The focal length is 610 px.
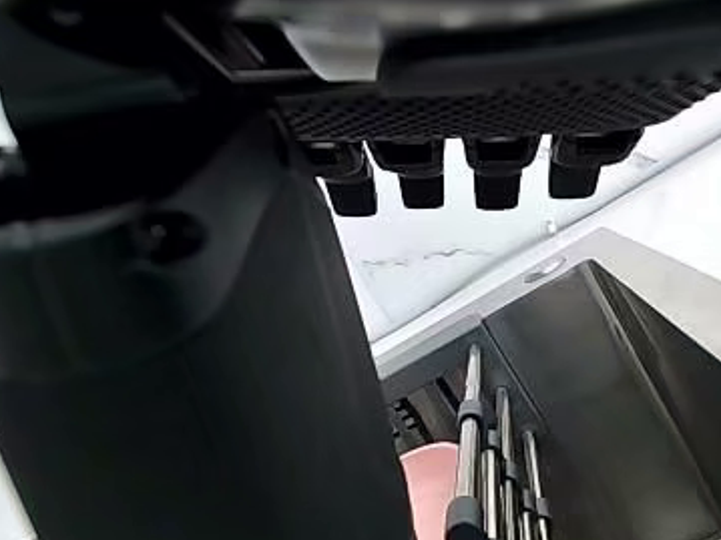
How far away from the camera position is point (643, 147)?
0.462 meters

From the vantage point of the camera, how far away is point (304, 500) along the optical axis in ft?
0.203

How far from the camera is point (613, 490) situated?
1.099 ft

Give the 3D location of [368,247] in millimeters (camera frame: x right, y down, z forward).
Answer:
(7, -18, 520)

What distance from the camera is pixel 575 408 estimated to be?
33.2cm

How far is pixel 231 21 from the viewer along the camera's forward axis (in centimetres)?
5.5

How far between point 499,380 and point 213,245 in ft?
1.010

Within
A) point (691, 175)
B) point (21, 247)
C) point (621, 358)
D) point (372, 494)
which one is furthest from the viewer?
point (691, 175)

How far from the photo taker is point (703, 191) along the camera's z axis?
40.5cm

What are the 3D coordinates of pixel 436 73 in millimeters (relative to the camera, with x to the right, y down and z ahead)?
(7, -19, 59)

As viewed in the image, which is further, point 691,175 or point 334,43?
point 691,175

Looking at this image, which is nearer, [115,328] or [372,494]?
[115,328]

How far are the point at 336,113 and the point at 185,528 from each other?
0.046 m

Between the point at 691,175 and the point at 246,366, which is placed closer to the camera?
the point at 246,366

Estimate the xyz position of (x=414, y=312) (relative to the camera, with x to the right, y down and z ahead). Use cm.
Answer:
(4.6, 3.7, 51.9)

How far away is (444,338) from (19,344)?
31.1cm

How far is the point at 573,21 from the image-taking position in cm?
5.1

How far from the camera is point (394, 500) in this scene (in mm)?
78

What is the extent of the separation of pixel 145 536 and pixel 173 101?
0.128ft

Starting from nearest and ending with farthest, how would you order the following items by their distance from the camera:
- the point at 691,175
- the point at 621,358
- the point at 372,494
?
the point at 372,494 < the point at 621,358 < the point at 691,175

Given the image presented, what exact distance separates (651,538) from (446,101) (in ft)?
1.198

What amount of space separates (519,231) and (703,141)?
6.26 inches

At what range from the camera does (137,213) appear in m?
0.052
